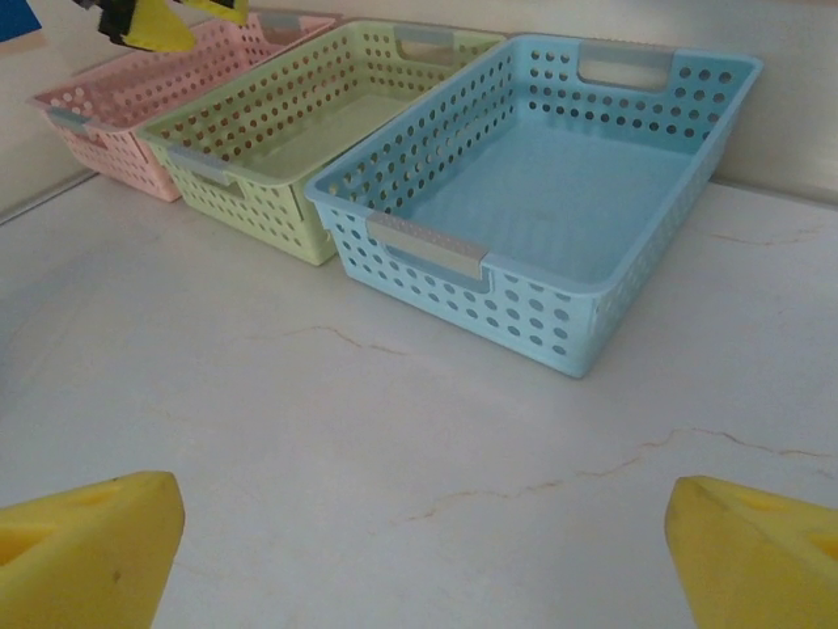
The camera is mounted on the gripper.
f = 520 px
To bring the tool in line with the blue basket located at (x=516, y=206), nudge it right.
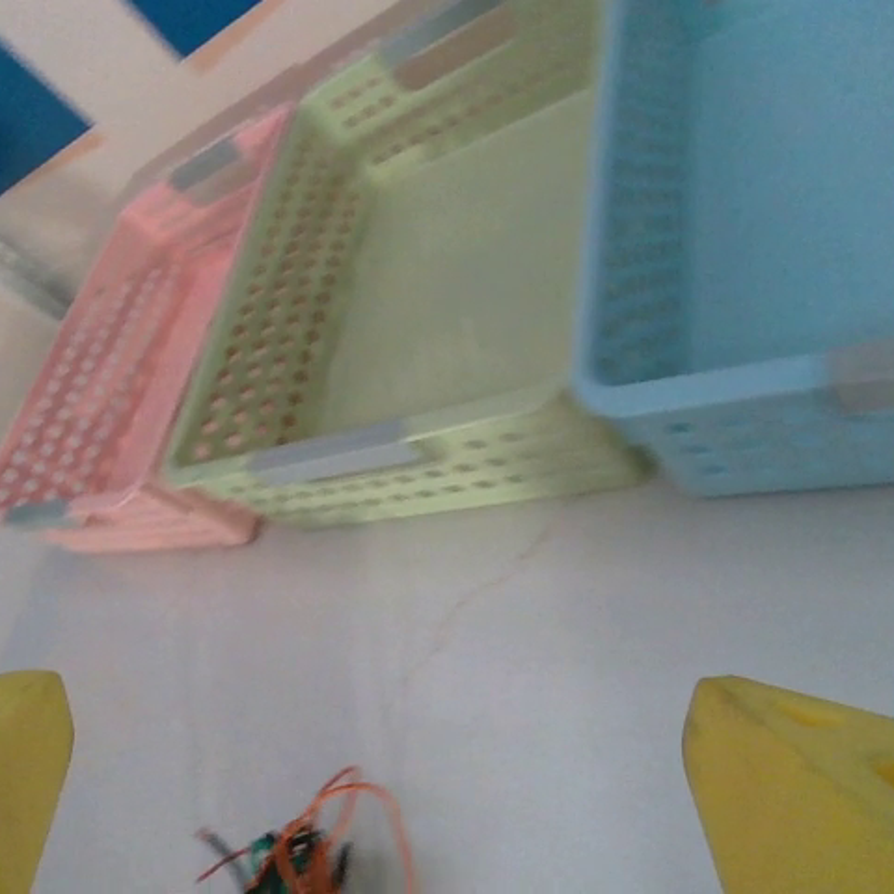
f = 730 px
To bring the tool in line with the light blue basket located at (x=773, y=306), nudge it right.
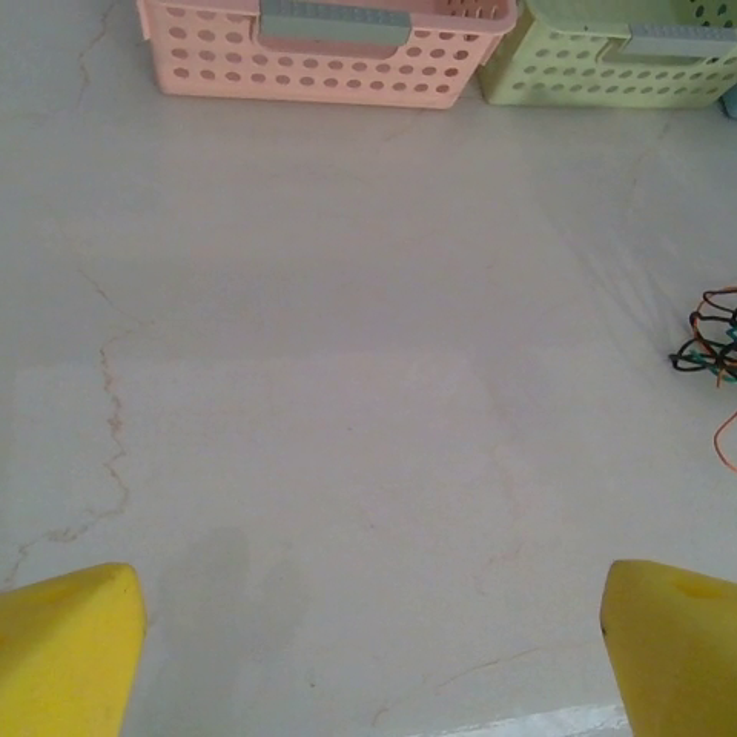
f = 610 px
To bring the tool in line with the pale green basket located at (x=571, y=52), nudge it right.
